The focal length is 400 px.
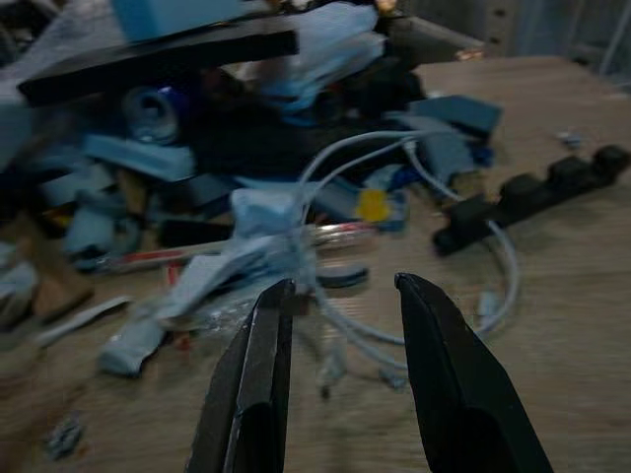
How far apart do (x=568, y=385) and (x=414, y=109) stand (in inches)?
11.39

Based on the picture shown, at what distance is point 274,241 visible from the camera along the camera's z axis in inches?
11.06

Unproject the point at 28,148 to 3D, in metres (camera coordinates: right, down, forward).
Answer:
(-0.253, -0.073, 0.355)

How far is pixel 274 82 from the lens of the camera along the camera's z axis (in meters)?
0.396

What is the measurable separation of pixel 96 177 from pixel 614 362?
41.6cm

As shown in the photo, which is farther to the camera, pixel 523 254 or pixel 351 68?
pixel 351 68

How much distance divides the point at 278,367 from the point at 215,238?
0.859 feet

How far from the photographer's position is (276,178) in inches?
13.93

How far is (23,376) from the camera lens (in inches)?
10.16

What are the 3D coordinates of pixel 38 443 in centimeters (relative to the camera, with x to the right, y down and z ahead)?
(-15.2, 11.7, 22.3)

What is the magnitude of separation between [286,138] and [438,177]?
5.54 inches

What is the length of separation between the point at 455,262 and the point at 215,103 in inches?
9.94

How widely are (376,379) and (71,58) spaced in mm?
404

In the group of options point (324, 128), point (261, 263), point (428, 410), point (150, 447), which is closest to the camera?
point (428, 410)

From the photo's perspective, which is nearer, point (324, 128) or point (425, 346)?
point (425, 346)

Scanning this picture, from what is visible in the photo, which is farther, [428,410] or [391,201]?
[391,201]

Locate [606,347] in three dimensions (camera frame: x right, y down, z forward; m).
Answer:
(0.165, 0.066, 0.229)

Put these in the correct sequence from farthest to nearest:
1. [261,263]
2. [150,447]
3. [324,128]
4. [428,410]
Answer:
[324,128] > [261,263] > [150,447] > [428,410]

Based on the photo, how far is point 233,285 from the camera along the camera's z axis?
0.269 m

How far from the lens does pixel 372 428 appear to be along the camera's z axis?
21.1cm

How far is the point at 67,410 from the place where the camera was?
236mm

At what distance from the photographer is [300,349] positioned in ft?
0.825

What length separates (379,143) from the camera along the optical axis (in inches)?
14.15
